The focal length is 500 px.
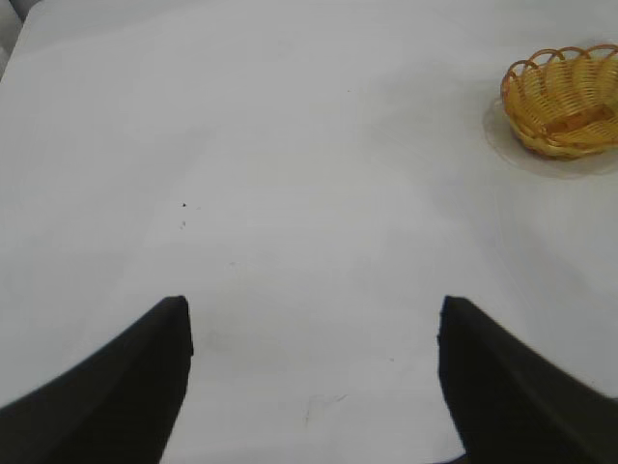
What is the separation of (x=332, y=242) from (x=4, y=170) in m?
0.320

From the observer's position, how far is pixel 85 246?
0.421 metres

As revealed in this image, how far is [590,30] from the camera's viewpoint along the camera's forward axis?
1.851ft

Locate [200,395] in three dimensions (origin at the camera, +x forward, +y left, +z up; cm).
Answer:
(34.5, 7.9, -12.2)

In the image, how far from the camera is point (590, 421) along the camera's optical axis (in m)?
0.071

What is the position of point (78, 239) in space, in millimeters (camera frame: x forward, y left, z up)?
(425, 200, -17)

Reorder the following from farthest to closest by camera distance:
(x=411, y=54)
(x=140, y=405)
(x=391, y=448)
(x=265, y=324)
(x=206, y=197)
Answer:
(x=411, y=54) → (x=206, y=197) → (x=265, y=324) → (x=391, y=448) → (x=140, y=405)

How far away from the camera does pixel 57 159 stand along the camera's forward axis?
1.576 ft

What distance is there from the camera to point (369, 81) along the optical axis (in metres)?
0.528

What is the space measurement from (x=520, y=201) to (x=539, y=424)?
0.385 meters

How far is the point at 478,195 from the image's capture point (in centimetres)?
43.4

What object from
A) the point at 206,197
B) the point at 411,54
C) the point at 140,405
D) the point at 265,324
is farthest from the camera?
the point at 411,54

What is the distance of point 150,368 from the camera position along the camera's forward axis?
0.097 m

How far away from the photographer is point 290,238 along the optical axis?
416 mm

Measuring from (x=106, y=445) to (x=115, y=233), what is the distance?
37.6 centimetres

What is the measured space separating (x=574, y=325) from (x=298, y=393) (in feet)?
0.668

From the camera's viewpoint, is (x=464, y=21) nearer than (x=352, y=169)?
No

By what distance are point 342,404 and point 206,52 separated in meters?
0.414

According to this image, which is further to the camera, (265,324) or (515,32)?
(515,32)

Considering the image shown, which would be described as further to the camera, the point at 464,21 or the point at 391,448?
the point at 464,21

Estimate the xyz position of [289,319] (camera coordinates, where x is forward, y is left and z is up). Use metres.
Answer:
(0.374, 0.019, -0.075)

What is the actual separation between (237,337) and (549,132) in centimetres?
33.7

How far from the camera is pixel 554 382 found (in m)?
0.083
